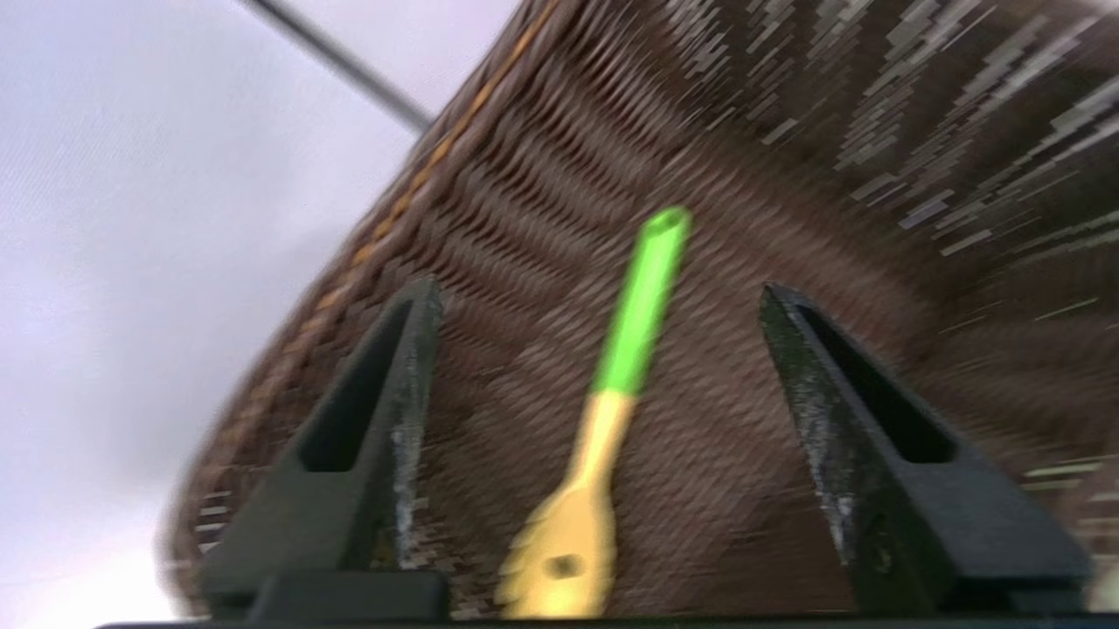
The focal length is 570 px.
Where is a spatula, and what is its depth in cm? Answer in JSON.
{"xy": [557, 570], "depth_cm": 23.2}
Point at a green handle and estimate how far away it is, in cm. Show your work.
Location: (639, 315)
Endpoints: (615, 391), (672, 207)
Size in the image = √((672 − 615)² + (391 − 207)²) = 193 px
Real size ≈ 8.4 cm
Distance = focal length × real size / size in the image = 570 × 8.4 / 193 = 24.8 cm
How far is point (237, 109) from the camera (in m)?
0.14
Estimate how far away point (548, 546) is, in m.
0.23
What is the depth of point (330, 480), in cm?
7.5
